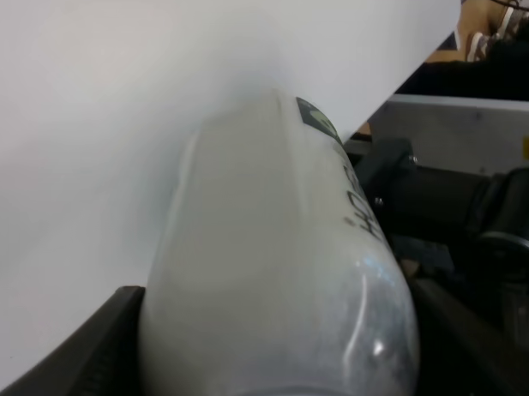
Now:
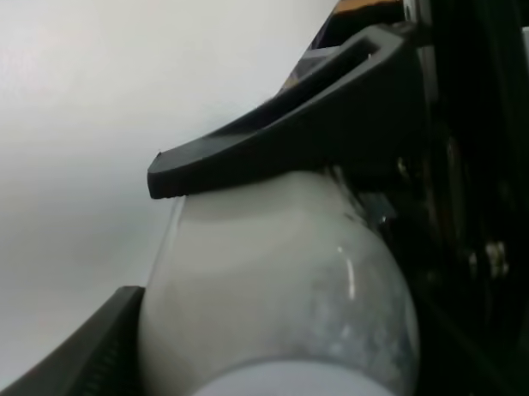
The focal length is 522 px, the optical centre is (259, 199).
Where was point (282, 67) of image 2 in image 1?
[367, 104]
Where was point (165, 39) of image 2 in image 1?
[273, 59]
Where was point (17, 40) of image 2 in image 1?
[153, 37]
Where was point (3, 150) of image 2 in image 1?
[120, 133]
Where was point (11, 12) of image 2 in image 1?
[154, 11]
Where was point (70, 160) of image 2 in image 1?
[171, 154]
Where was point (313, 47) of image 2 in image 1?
[397, 91]
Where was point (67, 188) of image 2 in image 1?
[163, 179]
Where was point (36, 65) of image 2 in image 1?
[163, 63]
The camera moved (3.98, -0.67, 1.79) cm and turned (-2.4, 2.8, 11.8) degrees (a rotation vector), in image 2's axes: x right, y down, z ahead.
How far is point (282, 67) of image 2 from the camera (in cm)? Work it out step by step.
Same point in image 1: (367, 104)
Lens distortion: small
Without the rotation = (367, 104) rotated by (2.4, -2.8, -11.8) degrees = (318, 65)
Parallax in x = 318 - 282 = 36 px
Pixels from centre = 318 - 259 = 59 px
Depth = (focal length · move right - pixels from centre · move ahead) / parallax = (522 · 3.98 - 59 · 1.79) / 36 = (2077.56 - 105.61) / 36 = 1971.95 / 36 = 54.8 cm
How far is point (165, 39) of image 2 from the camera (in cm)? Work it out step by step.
Same point in image 1: (273, 59)
Lens distortion: small
Without the rotation = (273, 59) rotated by (2.4, -2.8, -11.8) degrees = (216, 38)
Parallax in x = 216 - 165 = 51 px
Pixels from centre = 216 - 259 = -43 px
Depth = (focal length · move right - pixels from centre · move ahead) / parallax = (522 · 3.98 - (-43) · 1.79) / 51 = (2077.56 - (-76.97)) / 51 = 2154.53 / 51 = 42.2 cm
